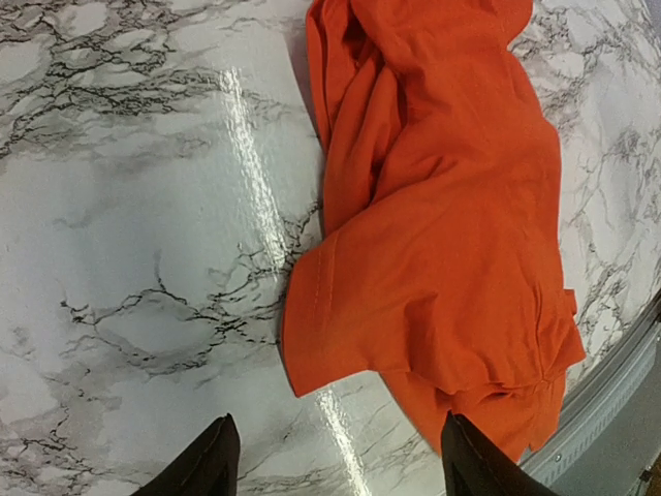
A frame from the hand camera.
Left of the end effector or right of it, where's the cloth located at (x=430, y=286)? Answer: Right
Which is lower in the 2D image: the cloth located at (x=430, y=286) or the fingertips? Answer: The fingertips
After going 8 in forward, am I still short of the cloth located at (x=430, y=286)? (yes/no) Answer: No
